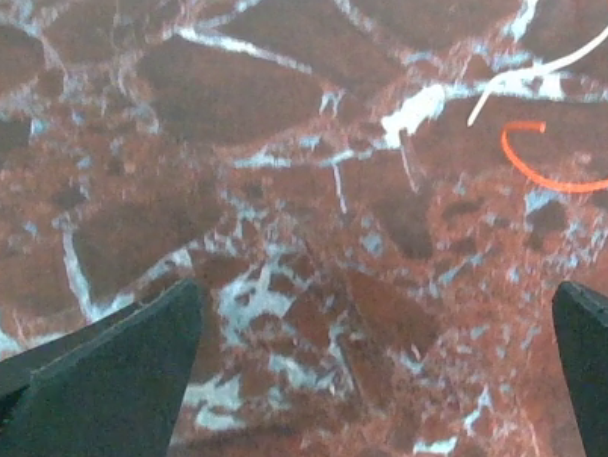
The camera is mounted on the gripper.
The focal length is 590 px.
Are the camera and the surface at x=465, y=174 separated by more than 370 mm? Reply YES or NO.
NO
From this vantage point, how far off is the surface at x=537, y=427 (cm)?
19.4 cm
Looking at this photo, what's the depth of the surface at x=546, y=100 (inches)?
9.4 in
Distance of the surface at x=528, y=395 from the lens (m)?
0.197 m
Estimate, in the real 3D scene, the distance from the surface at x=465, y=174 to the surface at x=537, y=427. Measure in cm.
9.6 cm
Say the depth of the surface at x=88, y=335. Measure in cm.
11.2 cm
